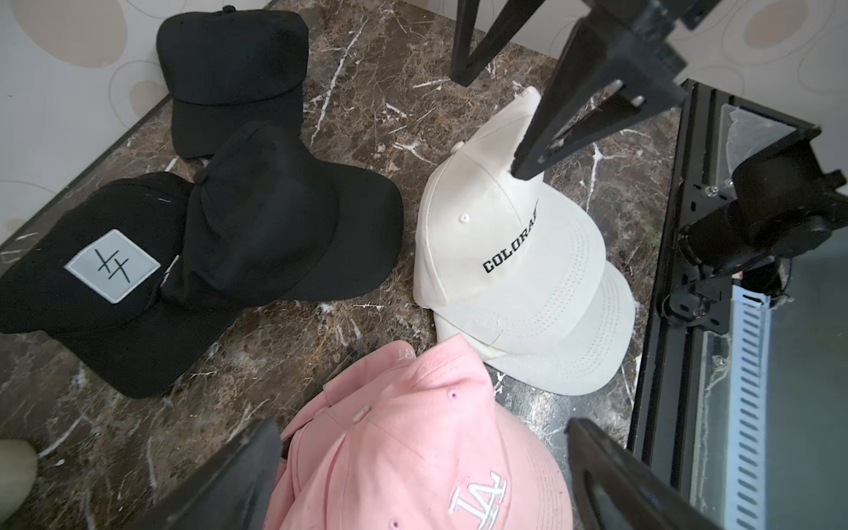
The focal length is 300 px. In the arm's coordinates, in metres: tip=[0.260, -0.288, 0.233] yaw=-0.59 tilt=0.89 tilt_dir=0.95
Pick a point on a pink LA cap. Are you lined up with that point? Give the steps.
Pink LA cap: pixel (410, 453)
Where the gripper would land if lowered vertically: (414, 418)
Offset right in the image: about -0.002 m
Offset up in the image: about -0.017 m
Image right, in the arm's axes = (cos(yaw), sin(yaw)) = (cos(-0.59), sin(-0.59)) = (0.831, -0.556)
Image up, in the arm's axes = (-sin(yaw), cos(yaw)) = (0.556, 0.831)
Move = offset right * image right + offset up * image up = -0.002 * (0.831, -0.556) + (-0.017) * (0.556, 0.831) = (-0.011, -0.013) m
Target = tip + move = (0.260, -0.288) + (-0.011, -0.013) = (0.249, -0.301) m
Length of the move = sqrt((-0.011)^2 + (-0.013)^2) = 0.017 m
Lined up (within 0.02 m)? 0.017 < 0.02, so yes
